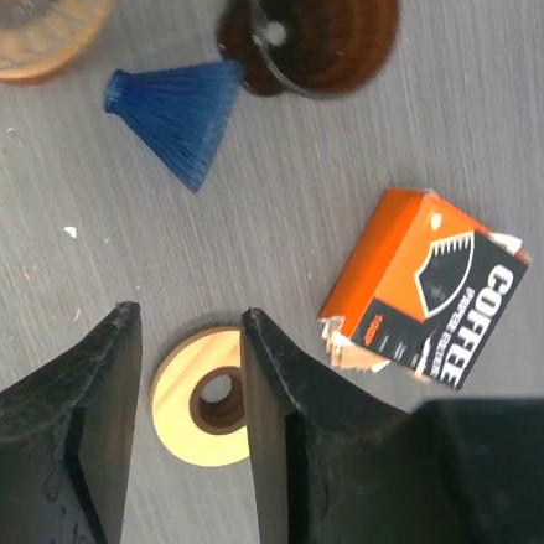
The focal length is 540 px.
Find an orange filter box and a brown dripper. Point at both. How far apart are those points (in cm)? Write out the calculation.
Orange filter box: at (428, 283), depth ≈ 43.4 cm
Brown dripper: at (306, 26), depth ≈ 39.7 cm
Difference in the image plane ≈ 22.0 cm
Depth difference = 43.4 - 39.7 = 3.7 cm
Distance = √(difference in the image plane² + depth difference²) = √(22.0² + 3.7²) = 22.3 cm
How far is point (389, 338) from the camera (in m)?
0.435
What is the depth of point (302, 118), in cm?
43.3
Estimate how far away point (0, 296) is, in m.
0.393
